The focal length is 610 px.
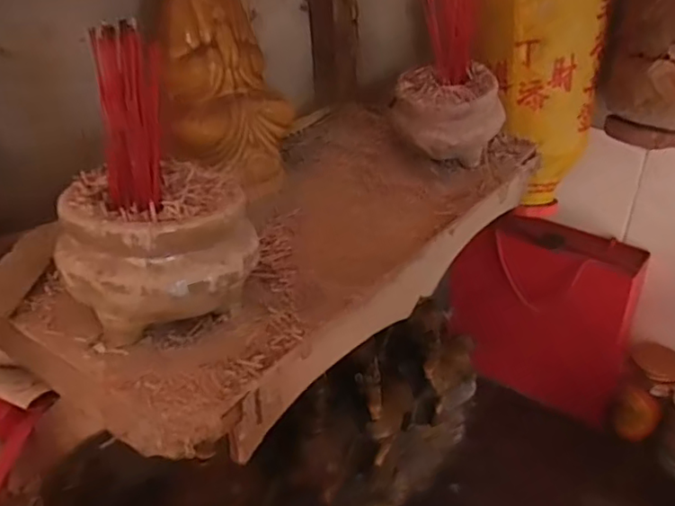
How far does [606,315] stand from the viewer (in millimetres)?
661

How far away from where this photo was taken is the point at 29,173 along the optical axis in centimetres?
42.7

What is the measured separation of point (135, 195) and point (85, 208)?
0.022 m

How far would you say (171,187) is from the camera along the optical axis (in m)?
0.316

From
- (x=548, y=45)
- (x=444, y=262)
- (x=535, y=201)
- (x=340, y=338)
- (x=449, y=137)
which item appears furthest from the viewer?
(x=535, y=201)

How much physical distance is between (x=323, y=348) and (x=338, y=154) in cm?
25.2

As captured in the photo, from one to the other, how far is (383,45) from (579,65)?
237 mm

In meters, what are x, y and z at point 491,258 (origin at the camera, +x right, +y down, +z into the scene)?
(0.195, 0.007, 0.759)

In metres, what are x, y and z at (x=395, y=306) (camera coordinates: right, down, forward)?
(0.037, 0.034, 0.385)

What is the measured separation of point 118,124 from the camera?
283mm

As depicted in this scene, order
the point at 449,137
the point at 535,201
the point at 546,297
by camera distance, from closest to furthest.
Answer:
1. the point at 449,137
2. the point at 535,201
3. the point at 546,297

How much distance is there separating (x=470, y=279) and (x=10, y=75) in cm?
57.2

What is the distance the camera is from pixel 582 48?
542 millimetres

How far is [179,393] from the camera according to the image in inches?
11.33

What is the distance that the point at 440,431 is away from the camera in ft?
2.390

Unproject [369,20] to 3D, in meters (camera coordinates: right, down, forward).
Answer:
(0.036, -0.259, 0.671)

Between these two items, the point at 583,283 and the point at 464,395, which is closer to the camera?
the point at 583,283

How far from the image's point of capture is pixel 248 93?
448 mm

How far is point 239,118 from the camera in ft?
1.443

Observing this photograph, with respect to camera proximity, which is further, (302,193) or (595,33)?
(595,33)

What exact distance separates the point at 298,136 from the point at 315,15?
117 mm

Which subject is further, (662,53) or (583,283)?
(583,283)

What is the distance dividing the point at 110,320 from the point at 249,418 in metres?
0.085
